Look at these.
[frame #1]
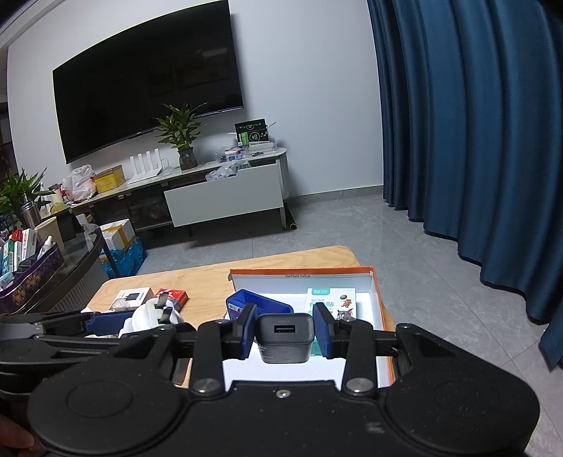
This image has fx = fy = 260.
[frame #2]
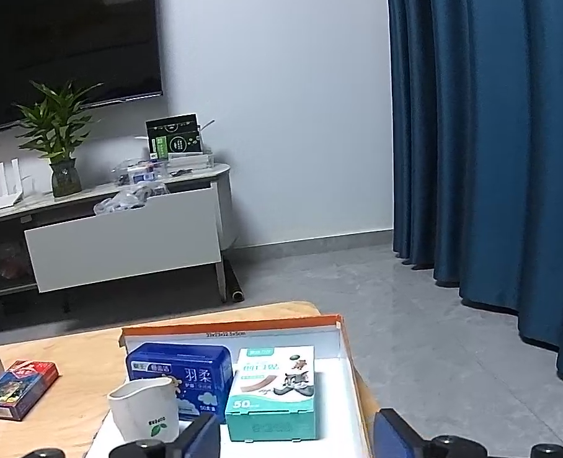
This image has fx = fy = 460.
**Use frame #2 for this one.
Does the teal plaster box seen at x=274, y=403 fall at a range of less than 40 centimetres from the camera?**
yes

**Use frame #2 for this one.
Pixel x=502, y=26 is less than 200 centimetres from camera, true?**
yes

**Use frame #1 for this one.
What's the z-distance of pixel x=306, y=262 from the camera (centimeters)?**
around 48 centimetres

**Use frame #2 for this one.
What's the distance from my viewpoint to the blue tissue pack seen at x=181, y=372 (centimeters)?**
around 35 centimetres

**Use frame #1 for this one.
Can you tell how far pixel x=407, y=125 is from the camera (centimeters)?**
around 124 centimetres

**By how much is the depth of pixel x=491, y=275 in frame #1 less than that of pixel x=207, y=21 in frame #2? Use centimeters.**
83 centimetres

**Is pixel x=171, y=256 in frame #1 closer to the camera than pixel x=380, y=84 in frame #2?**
yes

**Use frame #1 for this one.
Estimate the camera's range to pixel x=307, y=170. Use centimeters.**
around 166 centimetres

